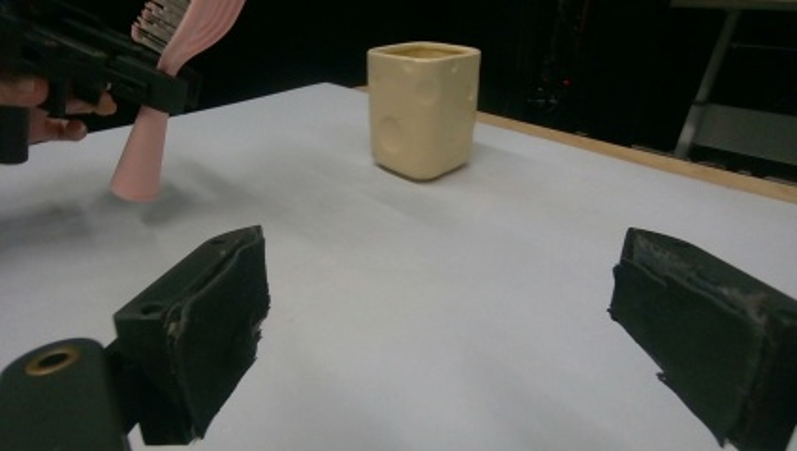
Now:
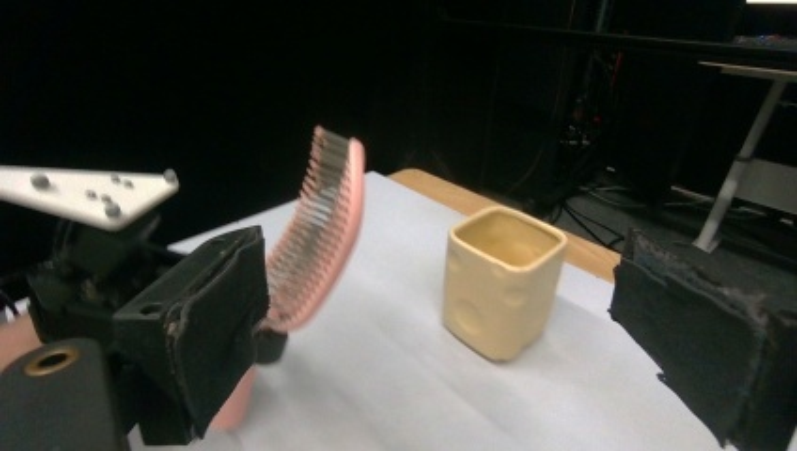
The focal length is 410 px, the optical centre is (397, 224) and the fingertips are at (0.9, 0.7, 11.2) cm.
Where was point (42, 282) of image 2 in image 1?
out of view
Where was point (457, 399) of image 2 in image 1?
[380, 205]
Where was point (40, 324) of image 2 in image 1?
out of view
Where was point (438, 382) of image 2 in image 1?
[365, 197]
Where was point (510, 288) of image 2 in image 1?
[420, 83]
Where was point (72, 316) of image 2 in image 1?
out of view
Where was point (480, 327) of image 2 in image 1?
[401, 143]
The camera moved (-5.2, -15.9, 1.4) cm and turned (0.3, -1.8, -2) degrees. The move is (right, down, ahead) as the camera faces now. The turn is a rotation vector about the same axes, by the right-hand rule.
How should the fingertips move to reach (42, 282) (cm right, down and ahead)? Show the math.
Match in image 1: out of view, so can't triangulate
Depth ~ 20.9 cm
Right of the camera ~ -18.3 cm
Down from the camera ~ 3.0 cm
Offset = (right, down, depth) - fingertips = (-18.3, 3.0, 20.9) - (0.9, 0.7, 11.2) = (-19.2, 2.3, 9.7) cm
Would closing now pinch that exact spot? no
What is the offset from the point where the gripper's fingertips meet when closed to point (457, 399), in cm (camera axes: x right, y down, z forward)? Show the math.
Match in image 1: (380, 205)
Lens distortion: small
Without the rotation = (380, 205) rotated by (-0.3, 1.8, 2) degrees = (394, 207)
Shift in y = 207 - 399 = -192 px
Pixels from centre = 207 - 224 = -17 px
Depth = (focal length * move down - pixels from centre * move ahead) / shift = (410 * (-15.9) - (-17) * 1.4) / (-192) = (-6519 - (-23.8)) / (-192) = -6495.2 / (-192) = 33.8 cm
Right of the camera = (x - centre x) * depth / focal length = (457 - 397) * 33.8 / 410 = 4.9 cm
Down from the camera = (y - centre y) * depth / focal length = (399 - 224) * 33.8 / 410 = 14.4 cm
Offset = (right, down, depth) - fingertips = (4.9, 14.4, 33.8) - (0.9, 0.7, 11.2) = (4.0, 13.7, 22.6) cm
Would closing now pinch that exact spot? no
